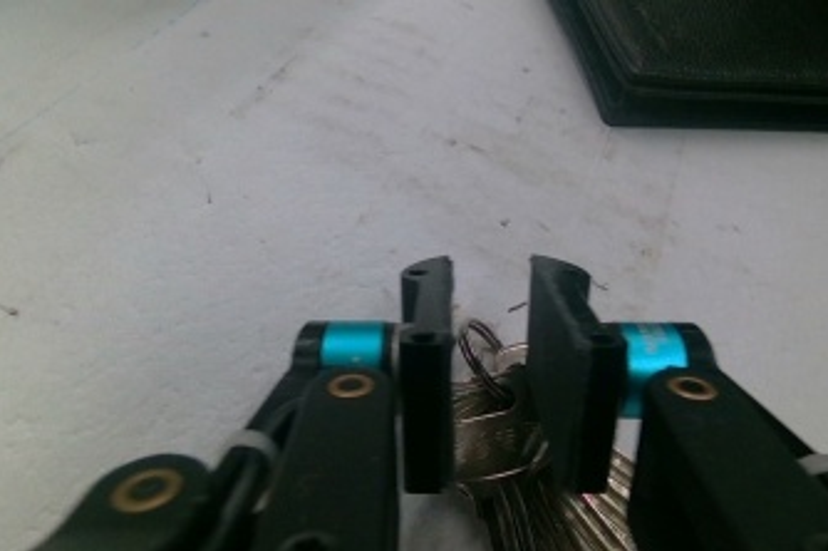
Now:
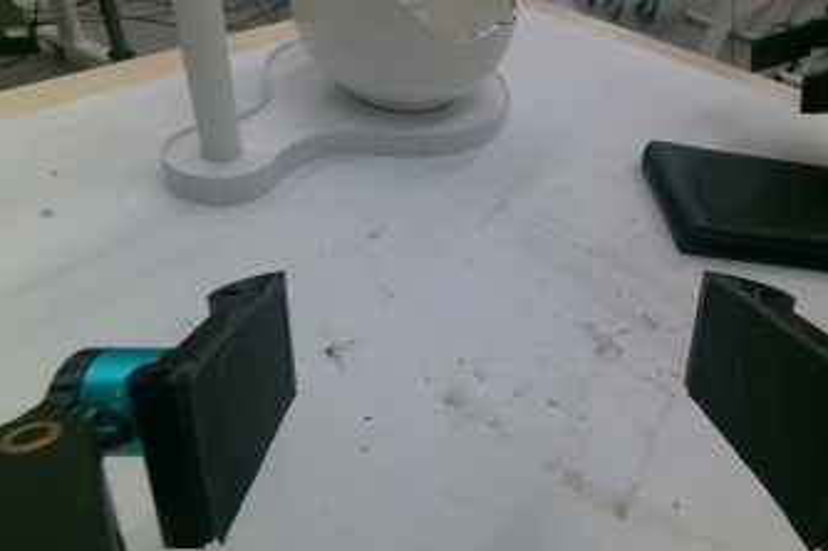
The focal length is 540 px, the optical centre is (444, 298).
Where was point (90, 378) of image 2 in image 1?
on the gripper
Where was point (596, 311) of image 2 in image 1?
[463, 271]
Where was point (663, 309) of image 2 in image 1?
[584, 243]
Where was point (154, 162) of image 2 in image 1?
out of view
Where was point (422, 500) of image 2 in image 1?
out of view
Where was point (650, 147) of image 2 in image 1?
out of view
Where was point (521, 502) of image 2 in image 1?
out of view
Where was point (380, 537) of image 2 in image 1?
out of view
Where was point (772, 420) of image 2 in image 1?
on the gripper
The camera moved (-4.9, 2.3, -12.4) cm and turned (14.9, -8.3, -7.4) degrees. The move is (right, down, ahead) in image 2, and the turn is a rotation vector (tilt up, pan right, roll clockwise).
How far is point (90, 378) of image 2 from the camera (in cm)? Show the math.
Same point in image 1: it moves with the camera, so can't triangulate
Depth by eye ≈ 7.8 cm
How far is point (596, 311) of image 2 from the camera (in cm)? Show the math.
Same point in image 1: (463, 271)
Lens distortion: small
With the camera's turn undone = (463, 271) rotated by (-14.9, 8.3, 7.4) degrees = (538, 422)
Disparity in y = 422 − 311 = 111 px
Pixels from centre = 422 − 298 = 124 px
Depth = (focal length × move down − pixels from centre × move ahead) ÷ disparity = (540 × 2.3 − 124 × (-12.4)) ÷ 111 = (1242 − (-1537.6)) ÷ 111 = 2779.6 ÷ 111 = 25.0 cm
